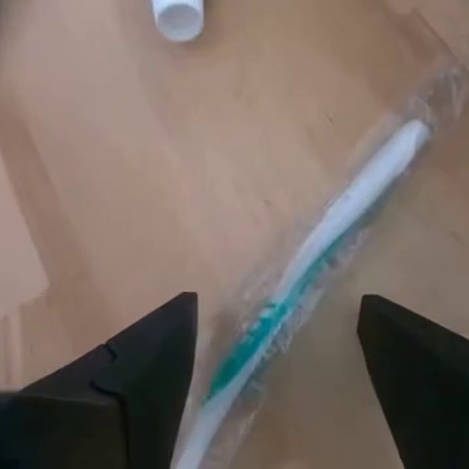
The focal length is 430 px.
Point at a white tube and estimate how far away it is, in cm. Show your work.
Location: (186, 30)
Opposite edges: (155, 20), (202, 20)
Apparent span = 202 - 155 = 47 px
Real span ≈ 1.5 cm
Distance from the camera = focal length × real span / apparent span = 430 × 1.5 / 47 = 13.7 cm
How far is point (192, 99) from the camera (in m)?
0.138
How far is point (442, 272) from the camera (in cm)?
10.8
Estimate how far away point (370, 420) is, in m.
0.105
